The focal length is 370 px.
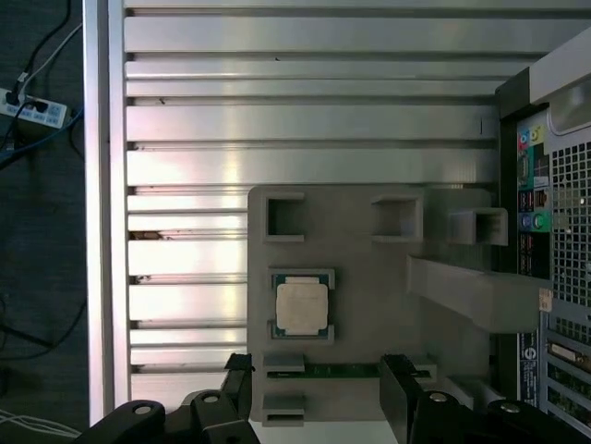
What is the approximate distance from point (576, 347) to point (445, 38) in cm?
27.5

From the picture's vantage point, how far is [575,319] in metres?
0.252

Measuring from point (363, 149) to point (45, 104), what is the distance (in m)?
1.165

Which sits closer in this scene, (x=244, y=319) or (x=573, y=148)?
(x=573, y=148)

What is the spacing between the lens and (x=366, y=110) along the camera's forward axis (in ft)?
1.075

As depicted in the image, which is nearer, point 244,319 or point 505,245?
point 505,245

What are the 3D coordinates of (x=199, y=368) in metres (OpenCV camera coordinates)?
(-0.086, 0.127, 0.326)

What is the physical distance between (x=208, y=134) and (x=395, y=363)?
25.9 cm

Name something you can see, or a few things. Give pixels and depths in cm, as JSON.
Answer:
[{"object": "cpu", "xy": [301, 308], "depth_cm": 30.5}, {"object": "thin green strip", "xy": [323, 371], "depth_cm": 31.0}]

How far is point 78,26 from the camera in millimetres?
1123

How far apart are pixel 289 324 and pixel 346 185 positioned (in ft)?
0.428

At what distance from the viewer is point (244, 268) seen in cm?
32.5

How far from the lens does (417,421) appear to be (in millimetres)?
96

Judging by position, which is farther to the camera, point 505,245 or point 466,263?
point 466,263

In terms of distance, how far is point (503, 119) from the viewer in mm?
311

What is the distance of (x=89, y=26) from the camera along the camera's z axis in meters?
0.318

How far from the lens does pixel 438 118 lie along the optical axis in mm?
329

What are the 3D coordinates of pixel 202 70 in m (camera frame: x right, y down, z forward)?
(-0.083, -0.139, 0.324)
